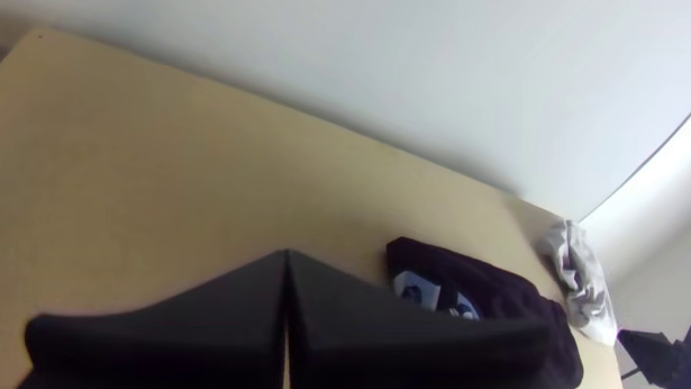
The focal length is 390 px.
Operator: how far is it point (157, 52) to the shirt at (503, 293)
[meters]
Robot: About 0.650 m apart.
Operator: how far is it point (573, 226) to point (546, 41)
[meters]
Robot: About 0.383 m apart.
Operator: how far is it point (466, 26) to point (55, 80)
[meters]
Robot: About 0.641 m apart.
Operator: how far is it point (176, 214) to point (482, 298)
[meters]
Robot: About 0.352 m apart.
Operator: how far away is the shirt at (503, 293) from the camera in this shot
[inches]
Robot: That's 17.1 in.
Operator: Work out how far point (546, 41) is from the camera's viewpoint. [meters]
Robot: About 0.634 m.
